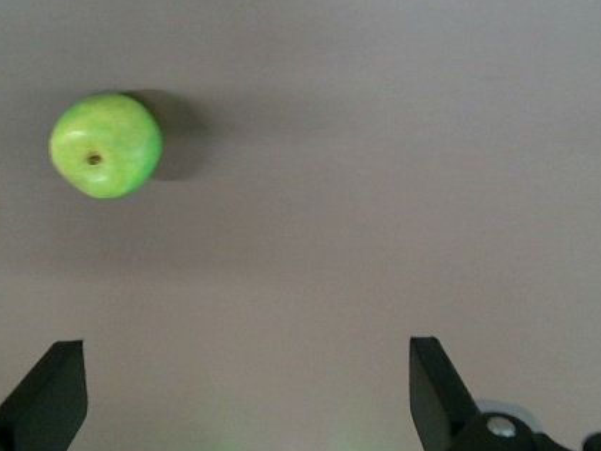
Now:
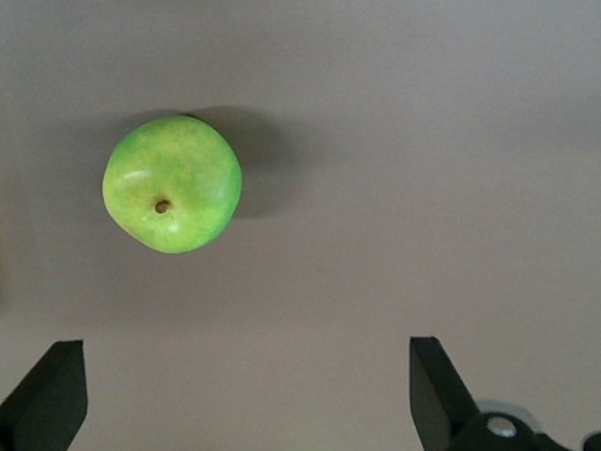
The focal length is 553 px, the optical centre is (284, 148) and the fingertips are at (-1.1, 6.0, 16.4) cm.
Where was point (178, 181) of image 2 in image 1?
[106, 141]
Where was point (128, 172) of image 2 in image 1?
[70, 132]
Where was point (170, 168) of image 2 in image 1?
[101, 130]
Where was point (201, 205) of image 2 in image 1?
[123, 160]
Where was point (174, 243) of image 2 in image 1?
[102, 190]
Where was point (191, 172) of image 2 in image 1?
[117, 135]
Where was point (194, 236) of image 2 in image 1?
[117, 185]
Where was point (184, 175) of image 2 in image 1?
[111, 137]
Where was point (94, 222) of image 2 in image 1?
[46, 175]
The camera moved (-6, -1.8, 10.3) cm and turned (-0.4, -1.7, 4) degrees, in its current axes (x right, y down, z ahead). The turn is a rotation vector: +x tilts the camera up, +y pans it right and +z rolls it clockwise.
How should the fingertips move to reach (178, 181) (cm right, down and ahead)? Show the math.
Match in image 1: (106, 141)
Lens distortion: small
Without the rotation = (106, 141) rotated by (0.4, 1.7, -4) degrees = (124, 149)
Parallax in x = 124 - 178 = -54 px
Pixels from centre = 124 - 284 = -160 px
Depth = (focal length × move right - pixels from centre × move ahead) / parallax = (553 × (-6) - (-160) × 10.3) / (-54) = (-3318 - (-1648)) / (-54) = -1670 / (-54) = 30.9 cm
Right of the camera = (x - centre x) × depth / focal length = (178 - 284) × 30.9 / 553 = -5.9 cm
Down from the camera = (y - centre y) × depth / focal length = (181 - 148) × 30.9 / 553 = 1.8 cm
Offset = (right, down, depth) - fingertips = (-5.9, 1.8, 30.9) - (-1.1, 6.0, 16.4) = (-4.8, -4.2, 14.5) cm
Would closing now pinch that exact spot? no
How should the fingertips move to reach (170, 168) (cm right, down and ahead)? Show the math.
Match in image 1: (101, 130)
Lens distortion: small
Without the rotation = (101, 130) rotated by (0.4, 1.7, -4) degrees = (118, 138)
Parallax in x = 118 - 170 = -52 px
Pixels from centre = 118 - 284 = -166 px
Depth = (focal length × move right - pixels from centre × move ahead) / parallax = (553 × (-6) - (-166) × 10.3) / (-52) = (-3318 - (-1709.8)) / (-52) = -1608.2 / (-52) = 30.9 cm
Right of the camera = (x - centre x) × depth / focal length = (170 - 284) × 30.9 / 553 = -6.4 cm
Down from the camera = (y - centre y) × depth / focal length = (168 - 148) × 30.9 / 553 = 1.1 cm
Offset = (right, down, depth) - fingertips = (-6.4, 1.1, 30.9) - (-1.1, 6.0, 16.4) = (-5.3, -4.9, 14.5) cm
Would closing now pinch that exact spot? no
